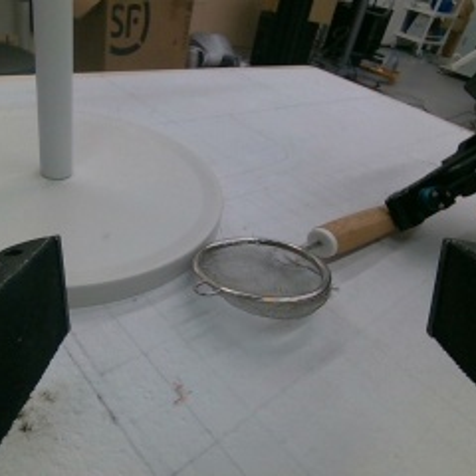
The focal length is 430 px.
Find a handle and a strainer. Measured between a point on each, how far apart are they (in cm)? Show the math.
Handle: pixel (350, 233), depth ≈ 26.6 cm
Strainer: pixel (268, 274), depth ≈ 24.2 cm
Gap in the image plane ≈ 5.9 cm
Depth gap = 26.6 - 24.2 = 2.4 cm
Total distance = √(gap in the image plane² + depth gap²) = √(5.9² + 2.4²) = 6.4 cm
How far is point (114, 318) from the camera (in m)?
0.196
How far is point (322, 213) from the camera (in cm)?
31.3
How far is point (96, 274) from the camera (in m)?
0.200
